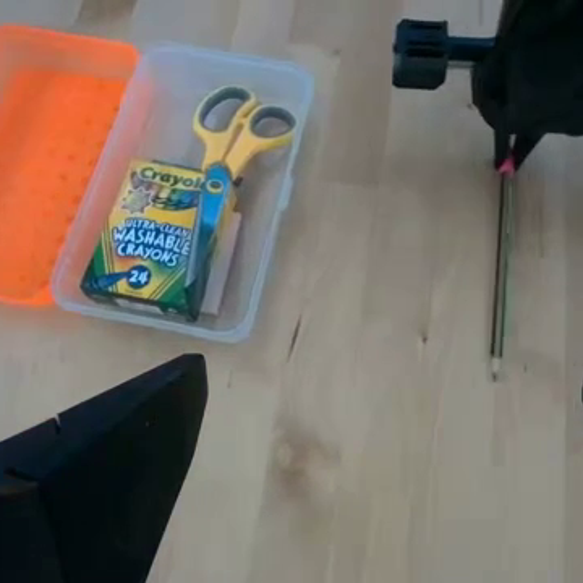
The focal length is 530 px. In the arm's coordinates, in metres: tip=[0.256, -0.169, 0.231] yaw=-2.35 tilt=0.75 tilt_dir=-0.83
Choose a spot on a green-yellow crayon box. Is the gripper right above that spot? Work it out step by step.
Green-yellow crayon box: pixel (156, 234)
Spot straight below the gripper: (343, 474)
Error right in the image ≈ -0.124 m
Error up in the image ≈ 0.144 m
Image right, in the arm's axes = (cos(yaw), sin(yaw)) = (cos(-2.35), sin(-2.35)) = (-0.703, -0.711)
Image up, in the arm's axes = (-sin(yaw), cos(yaw)) = (0.711, -0.703)
Move = error right × image right + error up × image up = -0.124 × (-0.703, -0.711) + 0.144 × (0.711, -0.703) = (0.190, -0.013) m
New position = tip + move = (0.256, -0.169) + (0.190, -0.013) = (0.446, -0.182) m
Length of the move = √(0.190² + (-0.013)²) = 0.190 m
Lined up (within 0.02 m)? 0.190 ≥ 0.02, so no
